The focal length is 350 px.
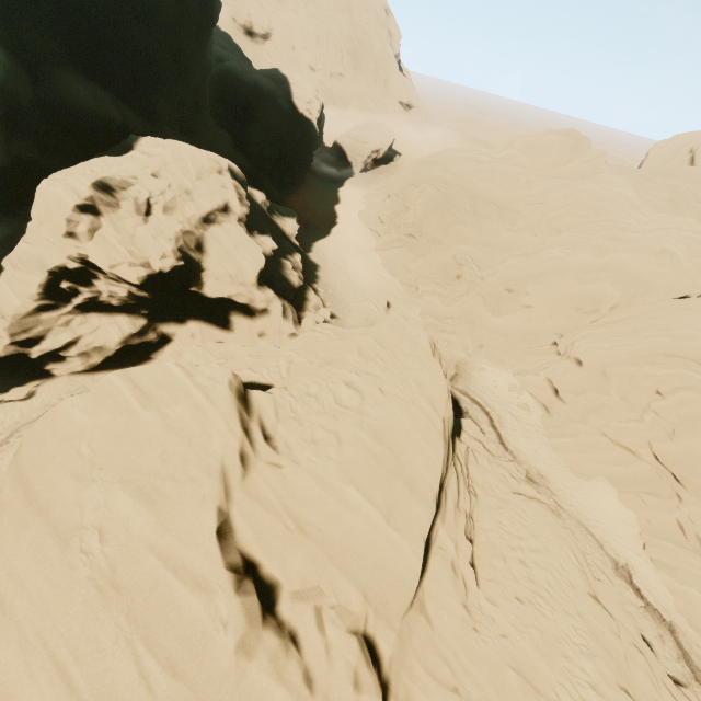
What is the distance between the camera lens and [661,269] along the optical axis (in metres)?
23.7

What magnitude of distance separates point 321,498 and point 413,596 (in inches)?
137

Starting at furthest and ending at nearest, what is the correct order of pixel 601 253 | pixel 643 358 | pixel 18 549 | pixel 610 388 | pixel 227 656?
pixel 601 253, pixel 610 388, pixel 643 358, pixel 18 549, pixel 227 656

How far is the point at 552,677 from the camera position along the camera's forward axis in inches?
400

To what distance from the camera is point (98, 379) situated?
73.3 ft

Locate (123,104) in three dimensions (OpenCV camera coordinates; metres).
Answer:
(-16.89, -18.27, 26.05)

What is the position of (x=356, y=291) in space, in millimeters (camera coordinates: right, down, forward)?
(615, -5982, 35781)

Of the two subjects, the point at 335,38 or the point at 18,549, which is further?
the point at 335,38

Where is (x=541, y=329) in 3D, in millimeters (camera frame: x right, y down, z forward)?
(15541, -1737, 28500)

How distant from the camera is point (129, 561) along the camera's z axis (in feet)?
22.0

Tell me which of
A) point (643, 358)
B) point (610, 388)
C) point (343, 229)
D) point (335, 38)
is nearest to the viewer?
point (643, 358)

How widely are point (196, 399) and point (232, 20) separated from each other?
89550 millimetres

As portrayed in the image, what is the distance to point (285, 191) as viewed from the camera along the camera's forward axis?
4441 centimetres

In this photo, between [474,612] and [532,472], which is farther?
[532,472]

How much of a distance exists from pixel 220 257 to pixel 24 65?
1758 centimetres

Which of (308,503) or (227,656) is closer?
(227,656)

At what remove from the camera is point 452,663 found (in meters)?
9.29

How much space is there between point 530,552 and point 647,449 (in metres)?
14.2

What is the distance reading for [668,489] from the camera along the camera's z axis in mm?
20328

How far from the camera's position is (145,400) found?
865 cm

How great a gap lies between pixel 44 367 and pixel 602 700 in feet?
95.6

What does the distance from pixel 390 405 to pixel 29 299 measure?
20.2 meters

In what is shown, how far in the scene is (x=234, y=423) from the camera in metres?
8.38
